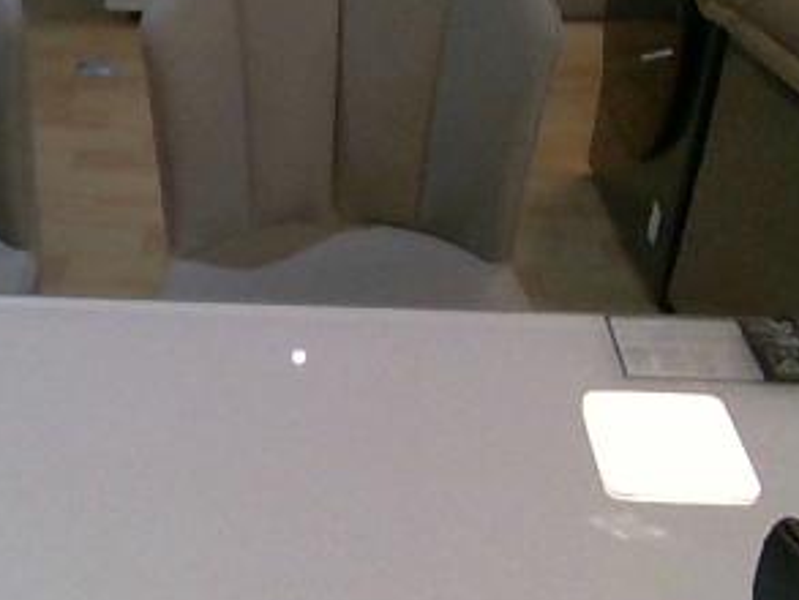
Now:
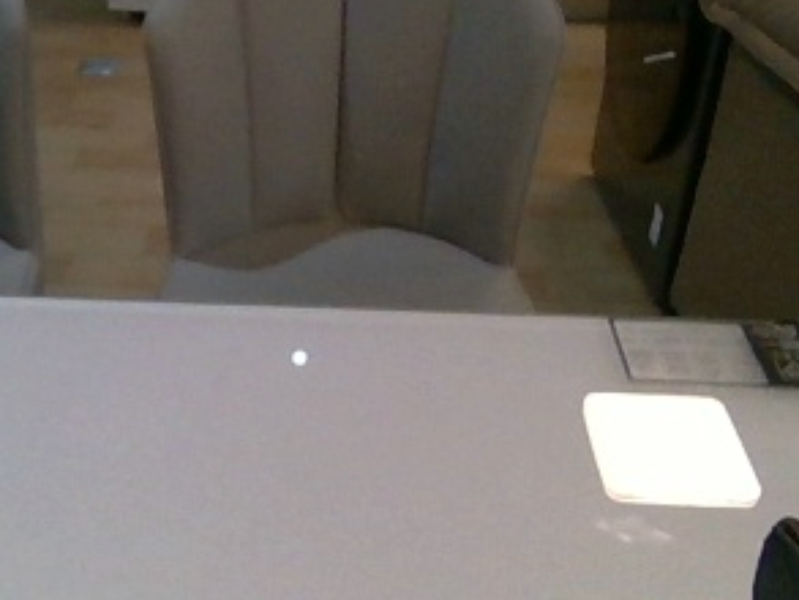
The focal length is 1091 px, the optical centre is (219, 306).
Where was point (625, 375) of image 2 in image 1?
[622, 372]
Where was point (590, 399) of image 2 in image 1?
[589, 397]
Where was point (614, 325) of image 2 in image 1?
[610, 323]
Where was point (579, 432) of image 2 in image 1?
[578, 430]
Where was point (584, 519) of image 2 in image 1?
[583, 517]
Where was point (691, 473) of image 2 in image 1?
[689, 470]
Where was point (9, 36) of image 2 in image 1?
[6, 36]
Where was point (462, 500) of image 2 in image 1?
[460, 498]
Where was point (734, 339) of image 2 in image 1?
[731, 336]
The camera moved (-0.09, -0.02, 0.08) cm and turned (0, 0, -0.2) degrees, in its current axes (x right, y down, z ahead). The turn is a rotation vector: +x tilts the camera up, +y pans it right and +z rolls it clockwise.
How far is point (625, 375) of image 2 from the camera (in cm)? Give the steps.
In image 1: (622, 372)
Lens distortion: small
Without the rotation = (622, 372) rotated by (0, 0, 0.2) degrees = (622, 373)
Parallax in x = 622 - 625 = -3 px, too small to triangulate
Estimated depth ≈ 73.6 cm
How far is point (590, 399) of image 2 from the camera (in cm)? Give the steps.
In image 1: (589, 397)
Lens distortion: small
Without the rotation = (589, 397) rotated by (0, 0, 0.2) degrees = (589, 398)
Parallax in x = 589 - 590 = -1 px, too small to triangulate
Estimated depth ≈ 71.2 cm
